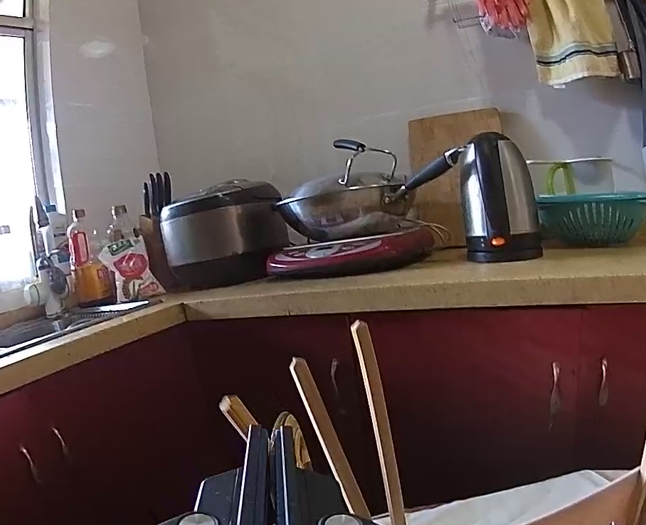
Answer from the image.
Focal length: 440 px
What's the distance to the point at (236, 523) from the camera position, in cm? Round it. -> 7 cm
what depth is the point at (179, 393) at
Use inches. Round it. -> 31 in
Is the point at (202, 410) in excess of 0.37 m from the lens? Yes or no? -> yes
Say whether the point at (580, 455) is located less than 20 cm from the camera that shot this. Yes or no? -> no
